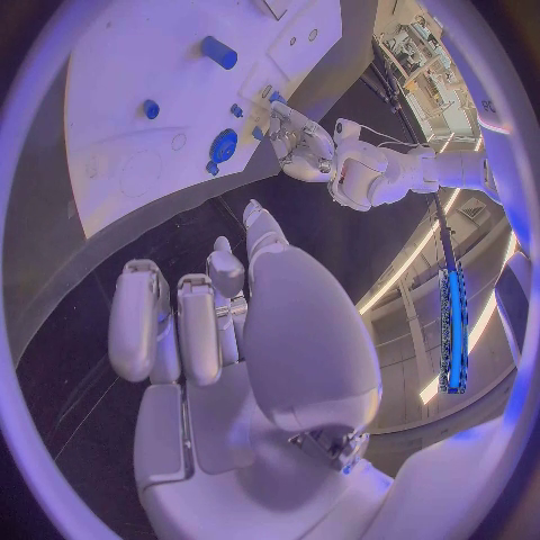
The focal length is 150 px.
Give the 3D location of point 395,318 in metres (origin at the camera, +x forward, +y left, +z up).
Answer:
(2.214, -2.486, -0.751)

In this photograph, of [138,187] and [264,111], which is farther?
[264,111]

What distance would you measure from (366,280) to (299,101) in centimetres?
117.7

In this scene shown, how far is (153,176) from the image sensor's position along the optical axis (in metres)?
0.171

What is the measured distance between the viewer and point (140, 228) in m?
0.224

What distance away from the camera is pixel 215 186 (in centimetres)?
36.7

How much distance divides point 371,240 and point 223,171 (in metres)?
1.150

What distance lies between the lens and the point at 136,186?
15.4cm

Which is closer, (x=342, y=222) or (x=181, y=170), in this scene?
(x=181, y=170)

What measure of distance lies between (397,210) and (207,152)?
135.7cm

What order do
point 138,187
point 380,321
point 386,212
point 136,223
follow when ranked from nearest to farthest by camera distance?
point 138,187 → point 136,223 → point 386,212 → point 380,321

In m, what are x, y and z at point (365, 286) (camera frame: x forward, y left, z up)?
(1.123, -0.845, -0.111)

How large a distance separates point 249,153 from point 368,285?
4.053ft

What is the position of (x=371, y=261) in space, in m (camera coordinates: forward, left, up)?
(1.055, -0.863, 0.054)

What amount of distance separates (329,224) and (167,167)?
3.446ft

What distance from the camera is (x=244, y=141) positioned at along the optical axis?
306 millimetres

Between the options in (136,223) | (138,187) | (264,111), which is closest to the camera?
(138,187)

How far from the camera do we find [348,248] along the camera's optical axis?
3.462ft

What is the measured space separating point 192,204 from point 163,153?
0.609 ft

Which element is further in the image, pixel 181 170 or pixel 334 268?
pixel 334 268

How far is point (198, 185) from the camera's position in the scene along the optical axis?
0.297m

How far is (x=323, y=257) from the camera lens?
1.099 meters

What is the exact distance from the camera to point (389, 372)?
194.1 cm
